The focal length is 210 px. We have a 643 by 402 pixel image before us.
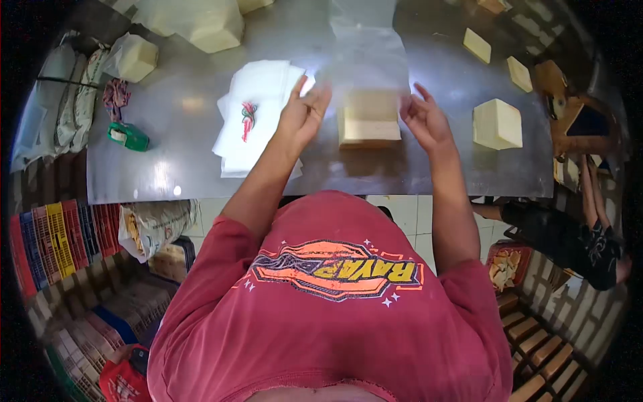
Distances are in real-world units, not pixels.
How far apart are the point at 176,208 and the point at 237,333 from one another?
1269mm

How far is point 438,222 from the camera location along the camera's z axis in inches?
13.03

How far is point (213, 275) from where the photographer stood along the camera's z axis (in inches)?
8.41

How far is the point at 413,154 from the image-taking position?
491mm

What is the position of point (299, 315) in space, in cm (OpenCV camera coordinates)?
(-2.1, 9.3, 15.9)

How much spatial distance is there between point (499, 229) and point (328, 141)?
5.506ft

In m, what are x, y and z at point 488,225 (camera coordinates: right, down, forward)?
(1.349, 0.145, 1.280)

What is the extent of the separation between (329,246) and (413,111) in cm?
30.9

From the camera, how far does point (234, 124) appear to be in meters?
0.469

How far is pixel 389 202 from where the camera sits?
128.4 cm

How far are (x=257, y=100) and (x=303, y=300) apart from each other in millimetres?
485

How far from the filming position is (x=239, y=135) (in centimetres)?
47.3

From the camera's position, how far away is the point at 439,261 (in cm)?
32.6

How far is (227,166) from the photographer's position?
47.9cm

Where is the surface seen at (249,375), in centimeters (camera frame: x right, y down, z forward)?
(-5.6, 12.7, 10.9)

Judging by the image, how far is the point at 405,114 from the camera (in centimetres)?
35.3
